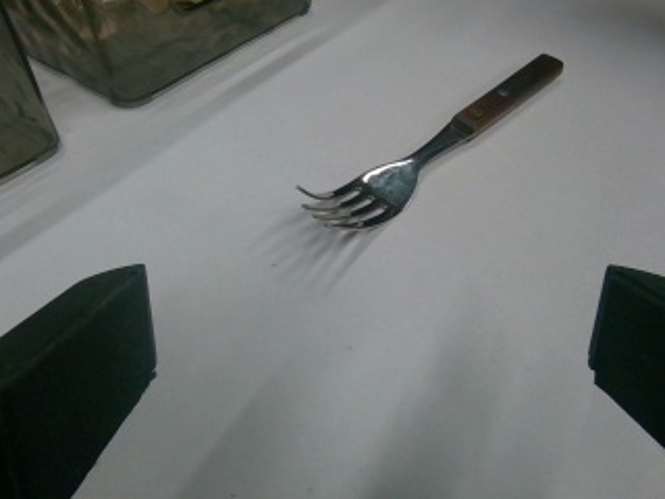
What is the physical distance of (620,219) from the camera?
0.633ft

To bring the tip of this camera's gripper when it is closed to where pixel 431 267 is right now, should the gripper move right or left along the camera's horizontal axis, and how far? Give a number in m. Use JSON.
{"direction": "right", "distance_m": 0.027}

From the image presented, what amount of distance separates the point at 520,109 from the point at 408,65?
66 millimetres

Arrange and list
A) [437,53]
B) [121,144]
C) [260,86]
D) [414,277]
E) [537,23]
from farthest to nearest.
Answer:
1. [537,23]
2. [437,53]
3. [260,86]
4. [121,144]
5. [414,277]

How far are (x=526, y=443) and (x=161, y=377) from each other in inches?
4.21

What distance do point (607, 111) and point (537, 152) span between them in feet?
0.22

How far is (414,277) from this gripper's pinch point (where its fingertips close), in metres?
0.05

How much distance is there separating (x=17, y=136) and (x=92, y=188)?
0.03m

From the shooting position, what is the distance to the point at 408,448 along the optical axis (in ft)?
0.41

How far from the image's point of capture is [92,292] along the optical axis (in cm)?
7.4

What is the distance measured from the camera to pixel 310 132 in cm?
20.7

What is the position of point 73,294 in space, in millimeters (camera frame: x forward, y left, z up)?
(73, 42, -7)

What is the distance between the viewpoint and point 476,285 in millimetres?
163

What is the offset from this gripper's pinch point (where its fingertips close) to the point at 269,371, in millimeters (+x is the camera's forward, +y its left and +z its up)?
(21, 28, -29)

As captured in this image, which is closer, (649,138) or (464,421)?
(464,421)

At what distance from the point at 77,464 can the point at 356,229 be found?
12.3cm

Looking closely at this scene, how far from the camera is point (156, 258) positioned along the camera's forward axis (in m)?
0.15

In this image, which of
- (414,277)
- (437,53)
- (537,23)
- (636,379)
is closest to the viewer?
(636,379)

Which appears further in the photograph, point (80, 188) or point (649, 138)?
point (649, 138)

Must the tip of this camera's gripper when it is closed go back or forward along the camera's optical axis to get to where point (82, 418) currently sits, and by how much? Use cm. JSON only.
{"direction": "back", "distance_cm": 4.8}

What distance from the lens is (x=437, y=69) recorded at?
0.26 m

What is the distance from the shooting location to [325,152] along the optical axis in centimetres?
19.9

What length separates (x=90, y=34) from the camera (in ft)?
0.59

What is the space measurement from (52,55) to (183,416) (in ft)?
0.60

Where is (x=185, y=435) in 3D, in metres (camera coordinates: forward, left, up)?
(0.121, 0.039, -0.050)

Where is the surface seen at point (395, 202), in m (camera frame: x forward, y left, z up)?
(0.181, -0.025, 0.019)

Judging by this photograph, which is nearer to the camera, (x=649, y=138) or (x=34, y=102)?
(x=34, y=102)
